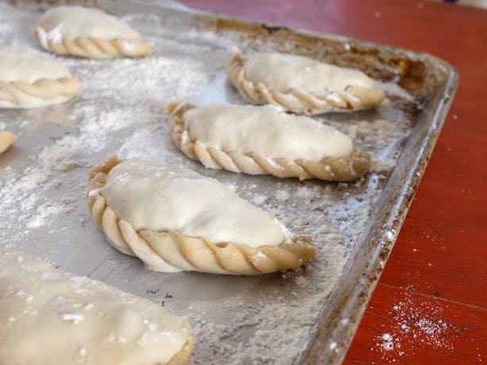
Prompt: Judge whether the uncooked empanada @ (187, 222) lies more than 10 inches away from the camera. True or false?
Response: true

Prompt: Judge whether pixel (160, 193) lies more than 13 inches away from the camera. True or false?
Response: true

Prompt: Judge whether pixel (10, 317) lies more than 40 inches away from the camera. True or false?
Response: false

